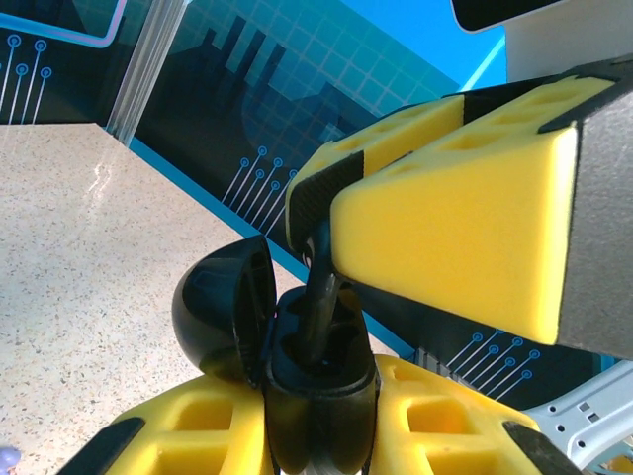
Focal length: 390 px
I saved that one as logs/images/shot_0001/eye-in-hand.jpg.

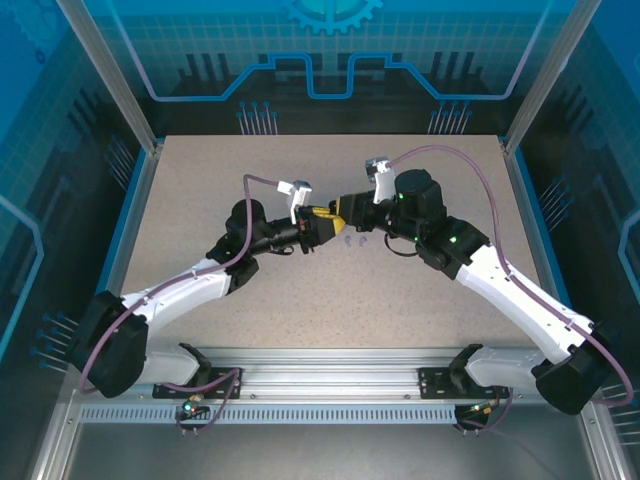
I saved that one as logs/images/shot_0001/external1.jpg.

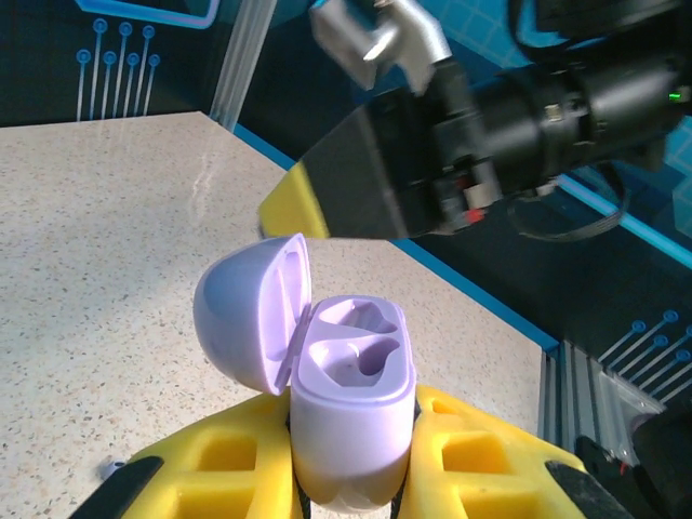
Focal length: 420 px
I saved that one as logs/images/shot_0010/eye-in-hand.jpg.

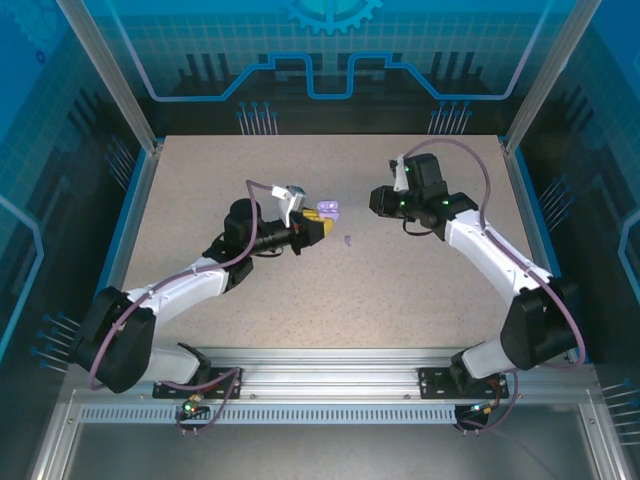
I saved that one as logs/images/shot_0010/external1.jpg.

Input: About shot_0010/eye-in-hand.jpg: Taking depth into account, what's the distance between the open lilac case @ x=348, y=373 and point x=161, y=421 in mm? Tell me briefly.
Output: Approximately 290 mm.
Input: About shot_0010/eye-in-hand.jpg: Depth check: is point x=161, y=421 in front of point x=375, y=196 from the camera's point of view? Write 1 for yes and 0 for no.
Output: 0
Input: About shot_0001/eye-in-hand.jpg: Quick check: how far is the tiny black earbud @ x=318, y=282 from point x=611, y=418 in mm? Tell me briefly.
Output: It comes to 412 mm.
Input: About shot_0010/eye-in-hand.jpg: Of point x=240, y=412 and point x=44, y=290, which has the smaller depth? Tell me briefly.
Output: Point x=240, y=412 is nearer the lens.
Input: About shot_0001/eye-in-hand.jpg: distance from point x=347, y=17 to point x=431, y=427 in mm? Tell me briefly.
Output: About 665 mm, straight-line.
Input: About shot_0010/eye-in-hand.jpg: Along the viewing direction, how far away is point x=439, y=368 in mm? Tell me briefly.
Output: Close to 497 mm.
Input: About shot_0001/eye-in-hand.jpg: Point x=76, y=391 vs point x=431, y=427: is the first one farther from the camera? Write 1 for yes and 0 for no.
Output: 1
